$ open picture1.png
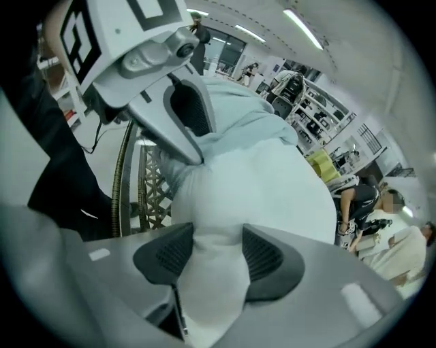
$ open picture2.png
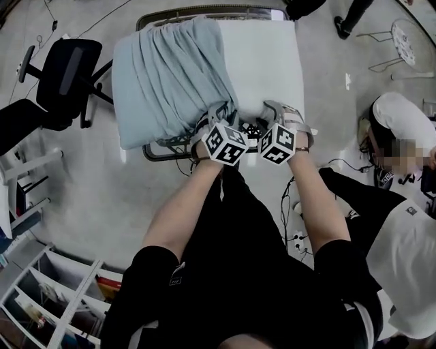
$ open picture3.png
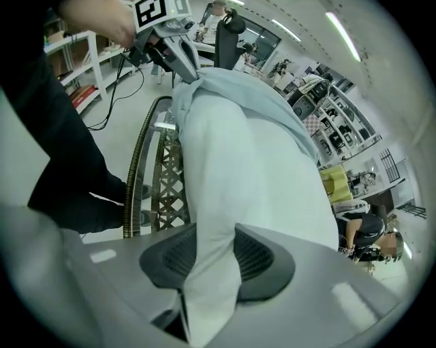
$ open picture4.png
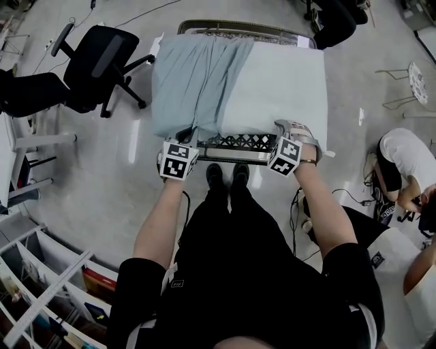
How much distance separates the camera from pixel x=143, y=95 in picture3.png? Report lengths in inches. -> 46.0
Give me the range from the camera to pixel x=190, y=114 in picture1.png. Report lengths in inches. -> 4.5
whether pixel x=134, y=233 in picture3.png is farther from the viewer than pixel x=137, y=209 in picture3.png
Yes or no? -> No.
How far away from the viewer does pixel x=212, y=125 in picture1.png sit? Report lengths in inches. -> 4.9
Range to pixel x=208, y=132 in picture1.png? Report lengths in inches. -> 5.0
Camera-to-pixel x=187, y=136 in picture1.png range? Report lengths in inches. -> 3.9
